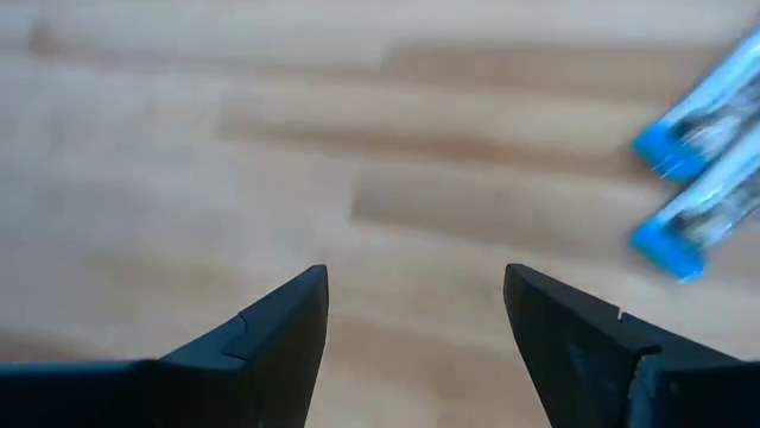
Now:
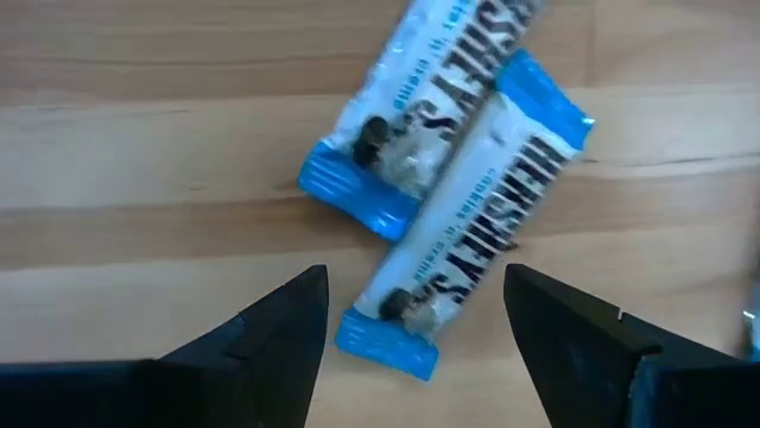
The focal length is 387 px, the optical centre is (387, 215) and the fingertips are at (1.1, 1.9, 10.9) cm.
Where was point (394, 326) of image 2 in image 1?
[676, 237]
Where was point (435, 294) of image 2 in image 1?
[714, 217]
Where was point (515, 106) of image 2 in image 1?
out of view
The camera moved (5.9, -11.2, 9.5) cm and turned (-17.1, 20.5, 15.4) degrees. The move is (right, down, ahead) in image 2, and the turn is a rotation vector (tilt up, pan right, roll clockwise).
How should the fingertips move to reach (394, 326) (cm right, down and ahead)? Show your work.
Match in image 1: (676, 237)
Lens distortion: small
Without the rotation = (676, 237) rotated by (17.1, -20.5, -15.4) degrees = (491, 74)
Disparity in y = 74 − 326 = -252 px
Pixels from centre = 74 − 215 = -141 px
Depth = (focal length × move down − pixels from centre × move ahead) ÷ disparity = (387 × (-11.2) − (-141) × 9.5) ÷ (-252) = (-4334.4 − (-1339.5)) ÷ (-252) = -2994.9 ÷ (-252) = 11.9 cm
Right of the camera = (x − centre x) × depth ÷ focal length = (394 − 387) × 11.9 ÷ 387 = 0.2 cm
Down from the camera = (y − centre y) × depth ÷ focal length = (326 − 215) × 11.9 ÷ 387 = 3.4 cm
Offset = (right, down, depth) − fingertips = (0.2, 3.4, 11.9) − (1.1, 1.9, 10.9) = (-0.9, 1.5, 1.0) cm
Between the fingers? no
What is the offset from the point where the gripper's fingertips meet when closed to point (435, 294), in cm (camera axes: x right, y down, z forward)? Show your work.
Match in image 1: (714, 217)
Lens distortion: small
Without the rotation = (714, 217) rotated by (17.1, -20.5, -15.4) degrees = (516, 49)
Disparity in y = 49 − 294 = -245 px
Pixels from centre = 49 − 215 = -166 px
Depth = (focal length × move down − pixels from centre × move ahead) ÷ disparity = (387 × (-11.2) − (-166) × 9.5) ÷ (-245) = (-4334.4 − (-1577)) ÷ (-245) = -2757.4 ÷ (-245) = 11.3 cm
Right of the camera = (x − centre x) × depth ÷ focal length = (435 − 387) × 11.3 ÷ 387 = 1.4 cm
Down from the camera = (y − centre y) × depth ÷ focal length = (294 − 215) × 11.3 ÷ 387 = 2.3 cm
Offset = (right, down, depth) − fingertips = (1.4, 2.3, 11.3) − (1.1, 1.9, 10.9) = (0.3, 0.4, 0.4) cm
Between the fingers? yes
